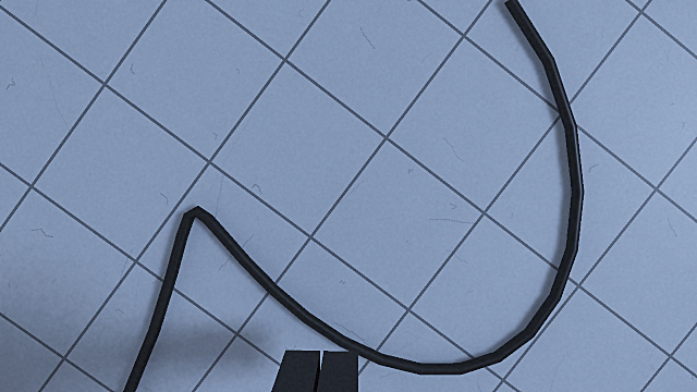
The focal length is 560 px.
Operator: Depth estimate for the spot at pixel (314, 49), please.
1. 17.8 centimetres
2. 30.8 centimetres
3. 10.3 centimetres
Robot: 1. 17.8 centimetres
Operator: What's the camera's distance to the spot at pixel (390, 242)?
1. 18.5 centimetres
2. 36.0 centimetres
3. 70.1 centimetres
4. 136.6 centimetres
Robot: 1. 18.5 centimetres
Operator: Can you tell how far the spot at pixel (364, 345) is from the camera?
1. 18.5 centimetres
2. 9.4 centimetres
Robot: 1. 18.5 centimetres
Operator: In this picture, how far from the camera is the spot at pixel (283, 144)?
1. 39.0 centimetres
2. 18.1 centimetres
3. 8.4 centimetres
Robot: 2. 18.1 centimetres
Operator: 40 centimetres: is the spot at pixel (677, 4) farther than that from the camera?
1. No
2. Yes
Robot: 1. No
